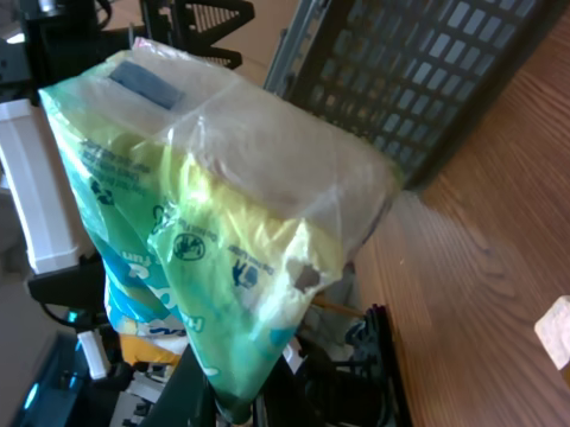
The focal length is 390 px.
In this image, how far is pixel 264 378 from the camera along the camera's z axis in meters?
0.069

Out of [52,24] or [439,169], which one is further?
[439,169]

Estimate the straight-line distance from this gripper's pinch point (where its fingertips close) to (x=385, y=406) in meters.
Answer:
0.482

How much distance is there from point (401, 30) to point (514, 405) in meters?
0.406

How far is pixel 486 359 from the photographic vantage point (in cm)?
41.9

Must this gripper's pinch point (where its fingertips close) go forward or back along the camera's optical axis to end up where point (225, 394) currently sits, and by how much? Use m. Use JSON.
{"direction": "back", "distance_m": 0.021}

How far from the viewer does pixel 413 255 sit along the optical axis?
58.8 centimetres

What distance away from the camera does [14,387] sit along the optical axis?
134.91 inches

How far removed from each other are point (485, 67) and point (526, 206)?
18.7cm

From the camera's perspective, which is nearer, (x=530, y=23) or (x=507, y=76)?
(x=530, y=23)

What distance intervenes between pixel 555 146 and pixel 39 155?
53.4 centimetres

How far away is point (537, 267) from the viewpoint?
404mm

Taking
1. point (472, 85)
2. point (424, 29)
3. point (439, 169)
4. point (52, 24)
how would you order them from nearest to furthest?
1. point (52, 24)
2. point (424, 29)
3. point (472, 85)
4. point (439, 169)

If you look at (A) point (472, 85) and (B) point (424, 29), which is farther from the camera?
(A) point (472, 85)

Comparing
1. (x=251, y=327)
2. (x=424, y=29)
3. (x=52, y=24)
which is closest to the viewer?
(x=251, y=327)

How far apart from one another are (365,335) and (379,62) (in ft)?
1.261

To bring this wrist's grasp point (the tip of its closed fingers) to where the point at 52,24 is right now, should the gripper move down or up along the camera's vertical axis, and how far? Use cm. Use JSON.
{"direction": "up", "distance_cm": 21.6}

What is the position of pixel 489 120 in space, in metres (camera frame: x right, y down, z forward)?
(0.269, -0.123, 0.538)

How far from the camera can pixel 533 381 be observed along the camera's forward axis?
369 mm

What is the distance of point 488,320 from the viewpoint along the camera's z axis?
17.03 inches

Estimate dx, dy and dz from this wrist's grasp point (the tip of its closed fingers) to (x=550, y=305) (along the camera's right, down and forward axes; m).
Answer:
(0.253, 0.050, 0.286)

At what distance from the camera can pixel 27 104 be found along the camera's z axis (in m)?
0.349

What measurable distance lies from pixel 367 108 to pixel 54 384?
4.162 m

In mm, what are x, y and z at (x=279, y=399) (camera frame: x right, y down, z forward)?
(-1, 31, 64)

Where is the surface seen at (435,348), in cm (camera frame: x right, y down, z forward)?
(18.0, 16.3, 48.6)

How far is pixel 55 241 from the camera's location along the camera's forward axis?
0.376m

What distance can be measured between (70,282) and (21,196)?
0.334ft
